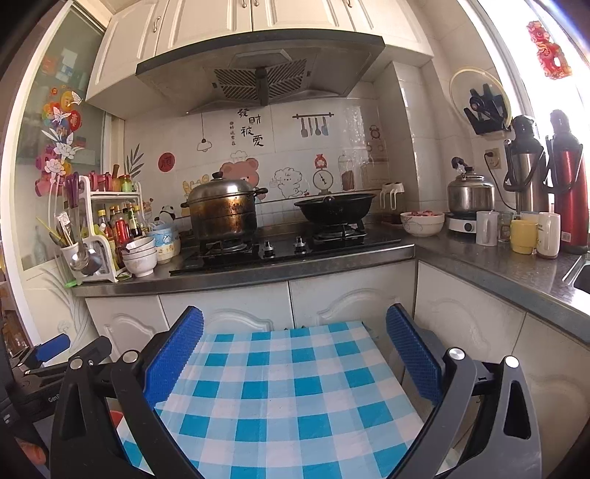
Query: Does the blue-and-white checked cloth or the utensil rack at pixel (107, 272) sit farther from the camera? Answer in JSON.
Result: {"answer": "utensil rack"}
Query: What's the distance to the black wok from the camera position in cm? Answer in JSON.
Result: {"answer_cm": 75.3}
